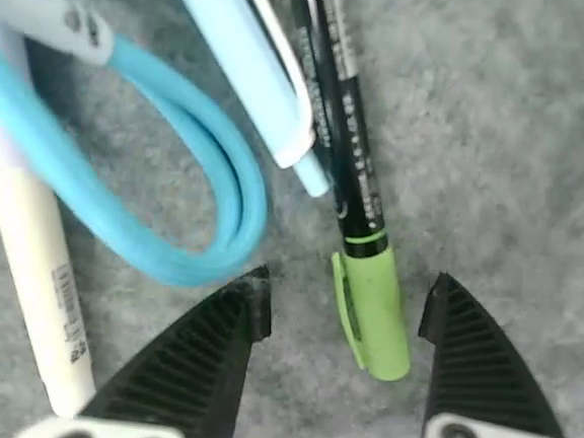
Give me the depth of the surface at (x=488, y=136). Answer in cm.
10.8 cm
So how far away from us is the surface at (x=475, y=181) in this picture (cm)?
11.3 cm
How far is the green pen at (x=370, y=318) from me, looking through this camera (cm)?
11.7 cm
